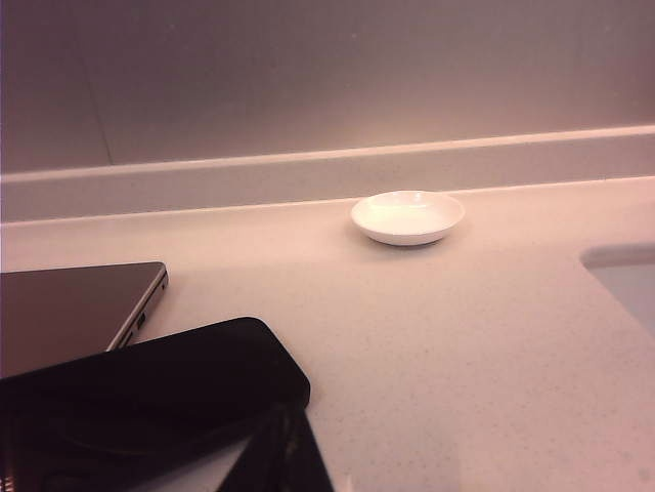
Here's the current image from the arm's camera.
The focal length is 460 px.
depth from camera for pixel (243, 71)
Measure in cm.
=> Approximately 47.6 cm
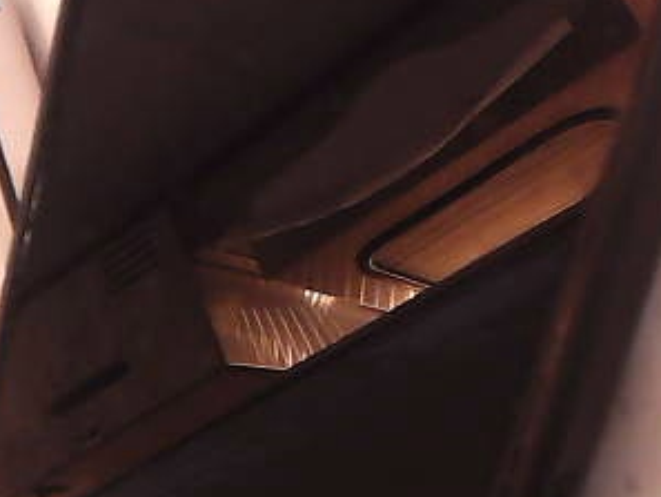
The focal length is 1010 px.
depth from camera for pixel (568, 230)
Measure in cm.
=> Approximately 8.2 cm
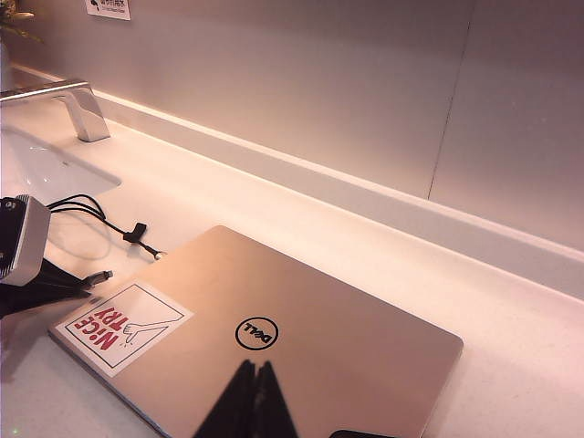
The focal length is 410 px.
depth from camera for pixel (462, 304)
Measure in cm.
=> Approximately 46.4 cm
